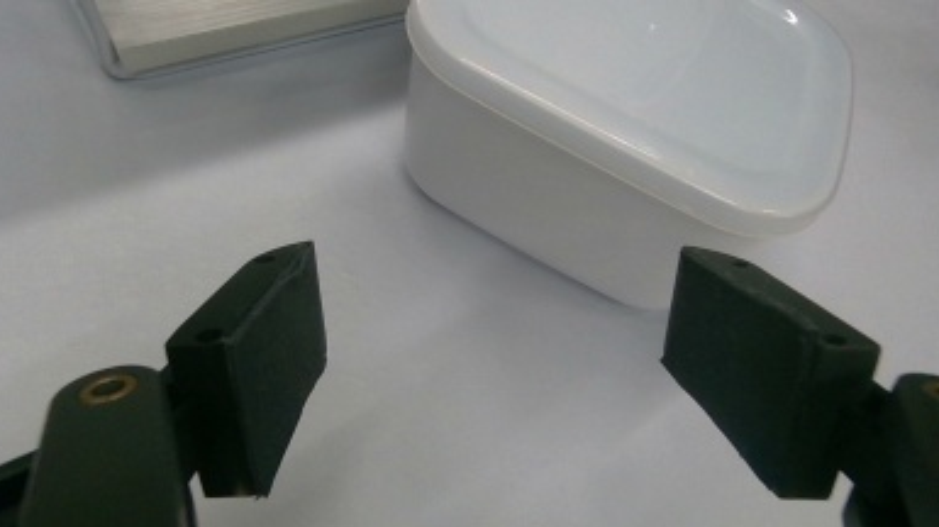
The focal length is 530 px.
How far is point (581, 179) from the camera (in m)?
0.145
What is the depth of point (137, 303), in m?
0.149
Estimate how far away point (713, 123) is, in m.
0.145
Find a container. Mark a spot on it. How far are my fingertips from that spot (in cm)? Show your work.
Where the fingertips would meet: at (484, 270), depth ≈ 10.8 cm
Container: at (628, 128), depth ≈ 13.3 cm
Forward = object depth - fingertip depth = 13.3 - 10.8 = 2.5 cm
Right of the fingertips ≈ 3.7 cm
Down from the fingertips ≈ -3.7 cm
Total distance = √(forward² + right² + down²) = √(2.5² + 3.7² + (-3.7)²) = 5.8 cm
